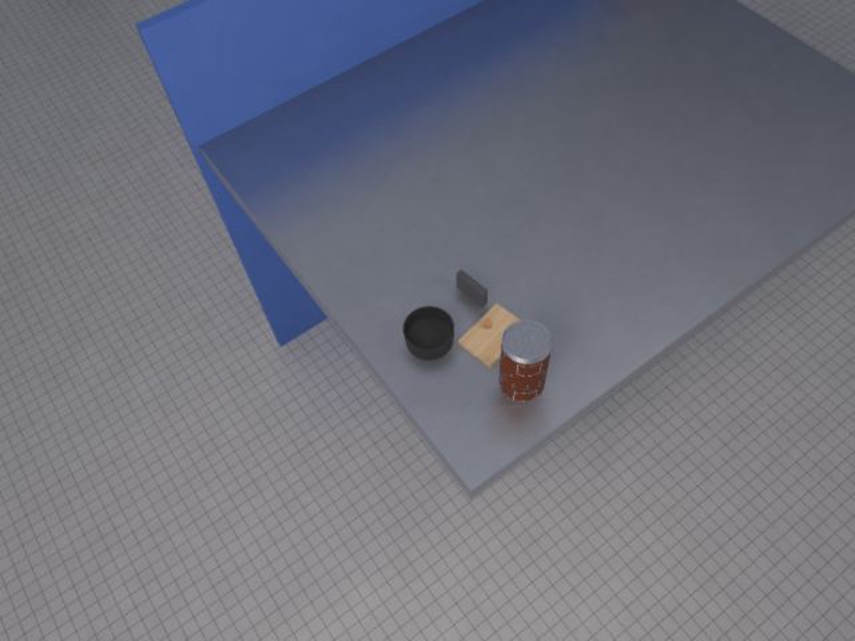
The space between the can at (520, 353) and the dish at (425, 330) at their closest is 82 millimeters.
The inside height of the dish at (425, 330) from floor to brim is 28 millimeters.
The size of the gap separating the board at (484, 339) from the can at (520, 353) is 15 millimeters.
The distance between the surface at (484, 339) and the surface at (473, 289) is 80 millimeters.
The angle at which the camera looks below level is 58 deg.
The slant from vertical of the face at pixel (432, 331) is 90 deg.
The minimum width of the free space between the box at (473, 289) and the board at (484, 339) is 13 millimeters.
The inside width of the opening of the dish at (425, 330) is 72 millimeters.
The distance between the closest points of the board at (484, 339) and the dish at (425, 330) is 7 millimeters.
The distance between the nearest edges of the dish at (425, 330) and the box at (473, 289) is 57 millimeters.
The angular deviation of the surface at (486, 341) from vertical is 90 deg.
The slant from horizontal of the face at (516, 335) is 0 deg.
